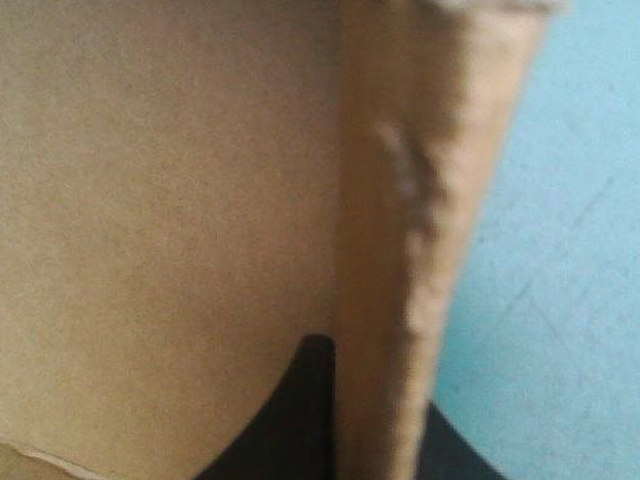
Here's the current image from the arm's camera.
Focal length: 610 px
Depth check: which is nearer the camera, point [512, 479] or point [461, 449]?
point [461, 449]

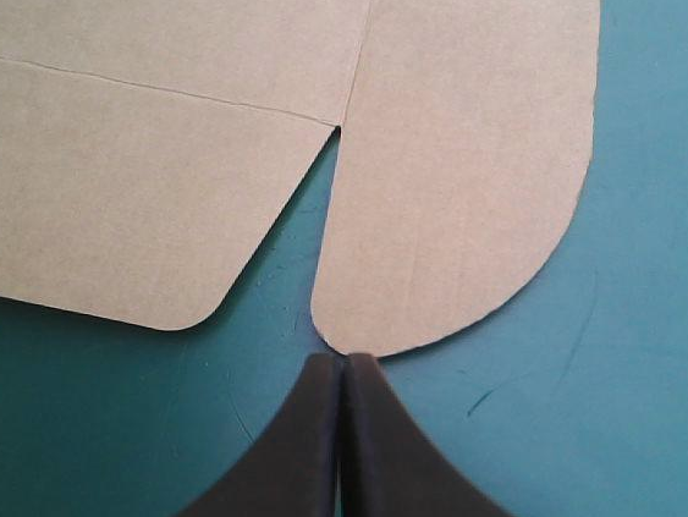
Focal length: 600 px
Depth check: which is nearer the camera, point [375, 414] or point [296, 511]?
point [296, 511]

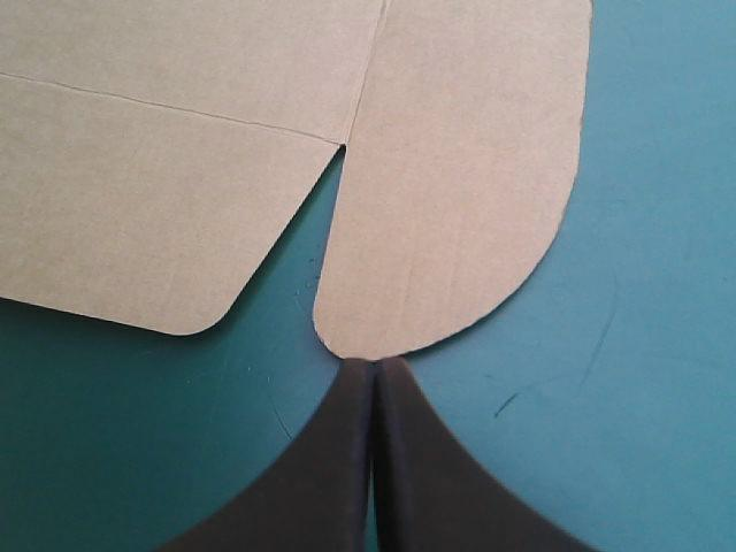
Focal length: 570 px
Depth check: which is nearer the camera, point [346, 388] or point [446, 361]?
point [346, 388]

